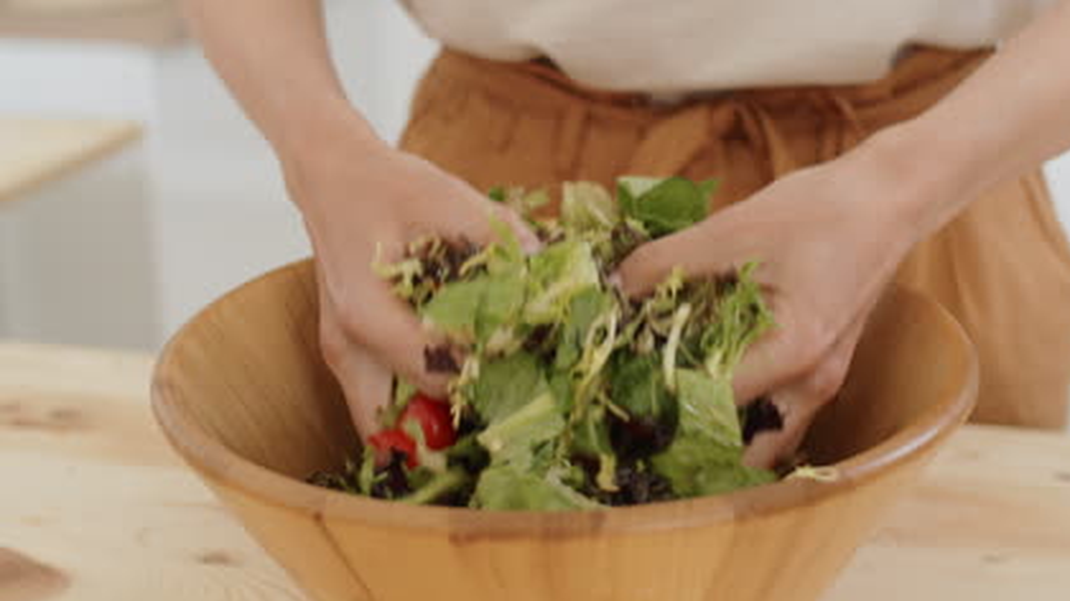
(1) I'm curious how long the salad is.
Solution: 20.0 cm
